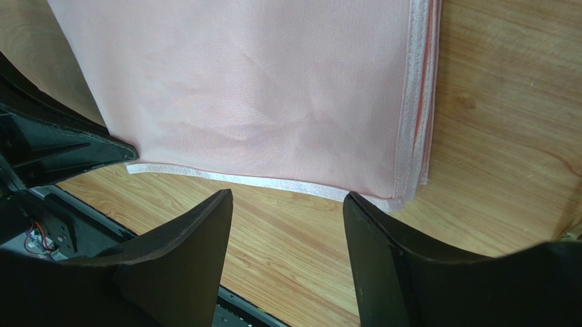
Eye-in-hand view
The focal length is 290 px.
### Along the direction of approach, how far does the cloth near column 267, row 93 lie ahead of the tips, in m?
0.065 meters

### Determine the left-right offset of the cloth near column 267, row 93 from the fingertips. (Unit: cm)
1.2 centimeters to the left

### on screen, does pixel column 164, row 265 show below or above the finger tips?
below

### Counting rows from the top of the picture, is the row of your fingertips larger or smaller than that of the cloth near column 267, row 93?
larger

